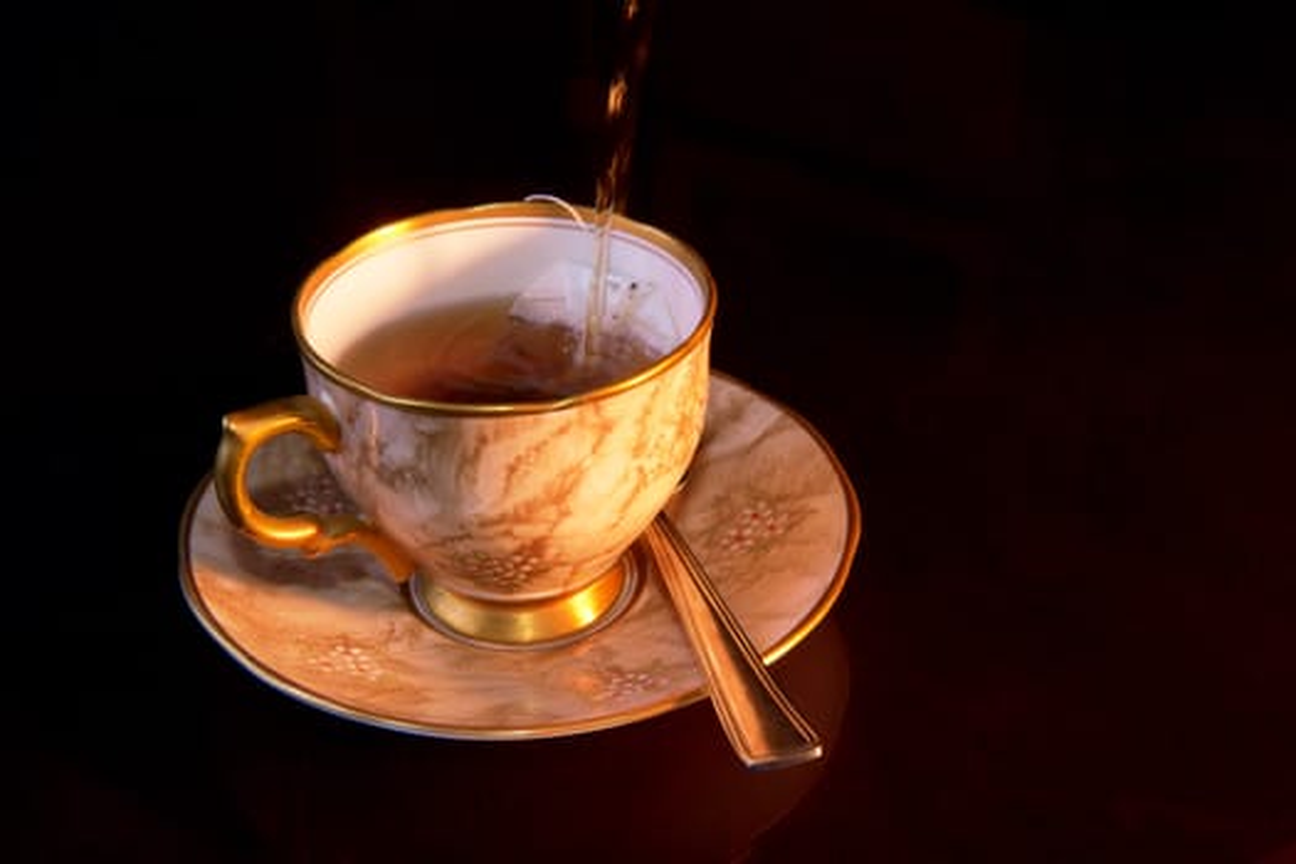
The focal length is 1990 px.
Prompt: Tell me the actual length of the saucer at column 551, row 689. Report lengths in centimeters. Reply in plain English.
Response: 13.5 centimetres end to end.

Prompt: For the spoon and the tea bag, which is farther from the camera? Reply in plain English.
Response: The tea bag, I'd say.

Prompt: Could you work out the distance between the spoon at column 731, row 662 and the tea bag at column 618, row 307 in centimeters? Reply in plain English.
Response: I get 9.7 centimetres.

